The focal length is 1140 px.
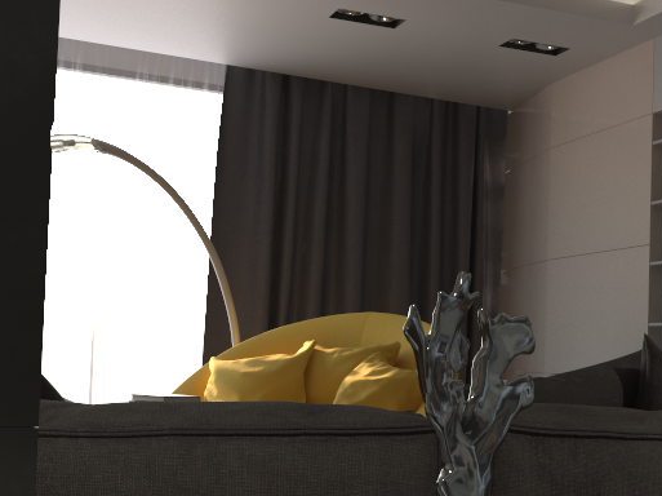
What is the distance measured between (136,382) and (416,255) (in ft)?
6.51

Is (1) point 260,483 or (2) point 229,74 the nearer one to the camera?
(1) point 260,483

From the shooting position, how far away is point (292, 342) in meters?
6.11

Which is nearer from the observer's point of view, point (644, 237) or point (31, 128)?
point (31, 128)

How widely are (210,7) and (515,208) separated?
2637 mm

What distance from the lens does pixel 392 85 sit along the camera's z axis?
7366mm

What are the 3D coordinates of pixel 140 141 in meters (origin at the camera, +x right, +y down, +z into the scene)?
(-1.14, -0.65, 7.36)

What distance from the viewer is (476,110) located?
7.87m

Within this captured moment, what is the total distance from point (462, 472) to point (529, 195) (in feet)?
20.9

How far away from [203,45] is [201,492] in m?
5.47

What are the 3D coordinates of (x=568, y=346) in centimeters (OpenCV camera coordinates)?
(138, 58, 655)

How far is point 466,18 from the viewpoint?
5.82 meters

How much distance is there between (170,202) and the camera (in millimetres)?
7411

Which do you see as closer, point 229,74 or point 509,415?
point 509,415

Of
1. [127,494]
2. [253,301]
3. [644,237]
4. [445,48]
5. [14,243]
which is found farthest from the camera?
[253,301]

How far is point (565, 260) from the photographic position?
6653 millimetres

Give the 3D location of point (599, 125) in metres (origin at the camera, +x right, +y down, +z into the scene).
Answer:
(1.52, -0.70, 6.38)

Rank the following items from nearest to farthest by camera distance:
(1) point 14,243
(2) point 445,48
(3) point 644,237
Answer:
(1) point 14,243
(3) point 644,237
(2) point 445,48

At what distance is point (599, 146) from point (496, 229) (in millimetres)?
1681

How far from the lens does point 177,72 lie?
7.52m

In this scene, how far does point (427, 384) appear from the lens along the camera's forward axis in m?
1.07

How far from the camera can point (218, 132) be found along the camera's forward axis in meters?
7.19

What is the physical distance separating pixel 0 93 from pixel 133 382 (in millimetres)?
6250
